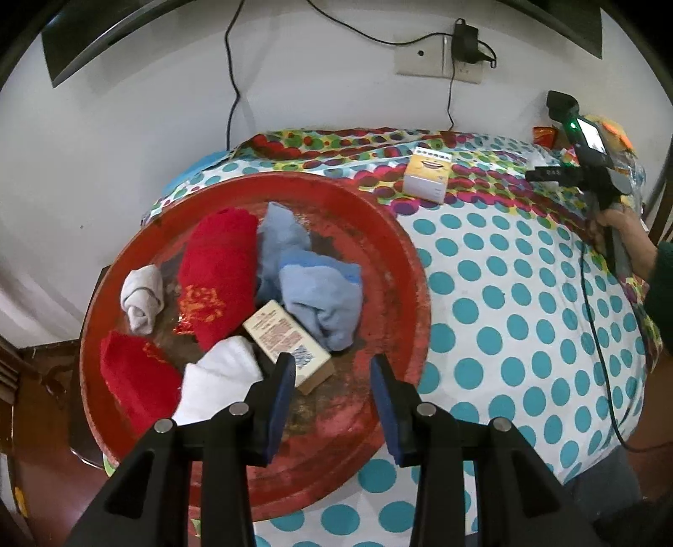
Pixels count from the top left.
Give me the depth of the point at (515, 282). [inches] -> The camera is 7.9 inches from the point at (515, 282).
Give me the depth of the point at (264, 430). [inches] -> The camera is 2.7 inches from the point at (264, 430).
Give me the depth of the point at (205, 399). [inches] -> The camera is 5.0 inches from the point at (205, 399).
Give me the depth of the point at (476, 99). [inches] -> The camera is 12.8 inches from the point at (476, 99).
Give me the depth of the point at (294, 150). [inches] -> The camera is 14.2 inches from the point at (294, 150).
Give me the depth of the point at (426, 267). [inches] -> The camera is 8.7 inches from the point at (426, 267).
